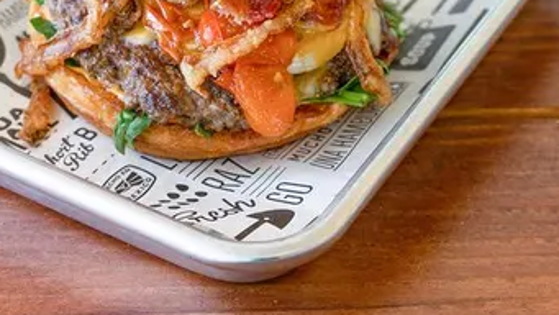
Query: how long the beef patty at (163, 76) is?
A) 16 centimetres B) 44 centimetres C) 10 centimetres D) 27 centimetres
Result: C
